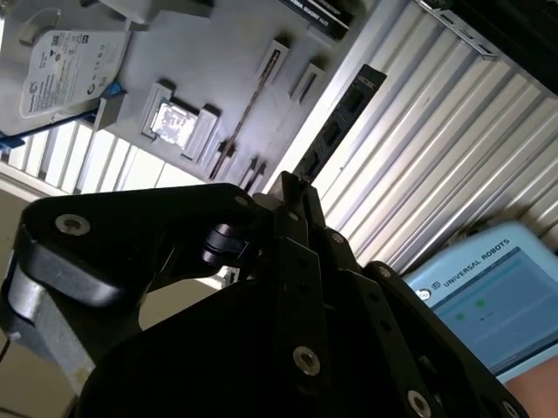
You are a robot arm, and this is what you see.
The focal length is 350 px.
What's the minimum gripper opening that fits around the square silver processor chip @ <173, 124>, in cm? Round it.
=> 4 centimetres, roughly.
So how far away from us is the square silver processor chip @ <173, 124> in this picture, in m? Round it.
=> Depth: 0.33 metres.
